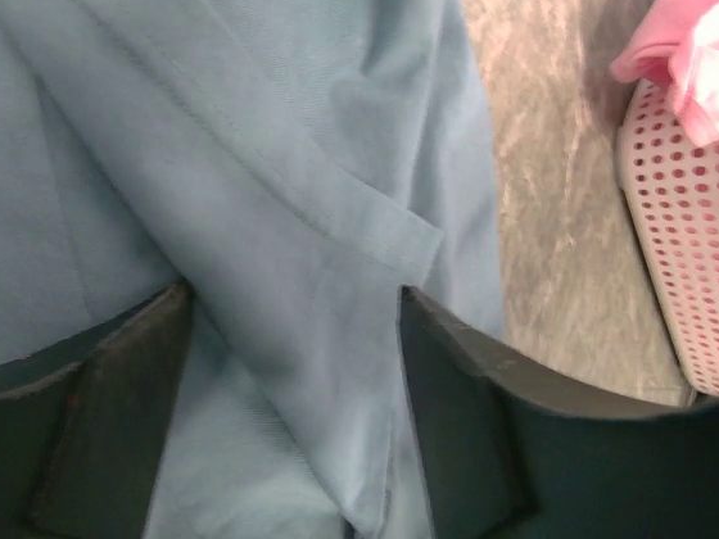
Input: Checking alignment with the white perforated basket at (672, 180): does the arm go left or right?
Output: Right.
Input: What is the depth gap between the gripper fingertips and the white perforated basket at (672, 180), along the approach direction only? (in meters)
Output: About 0.162 m.
